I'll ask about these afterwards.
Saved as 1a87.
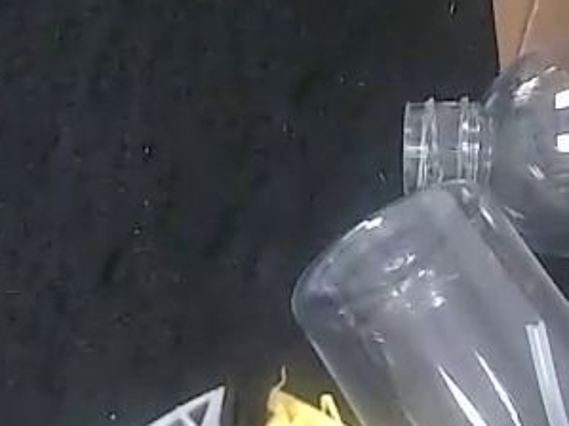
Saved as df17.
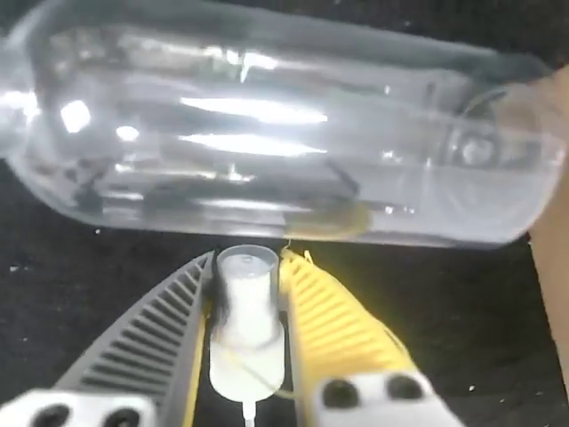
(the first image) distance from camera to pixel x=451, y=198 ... 15.1 cm
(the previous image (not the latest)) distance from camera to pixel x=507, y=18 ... 18.8 cm
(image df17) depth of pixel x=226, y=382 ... 12.5 cm
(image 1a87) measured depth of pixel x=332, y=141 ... 19.8 cm
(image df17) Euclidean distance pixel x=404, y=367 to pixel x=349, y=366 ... 1.1 cm
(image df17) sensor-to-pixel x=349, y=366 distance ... 8.8 cm
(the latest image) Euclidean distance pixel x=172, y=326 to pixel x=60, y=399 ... 3.1 cm
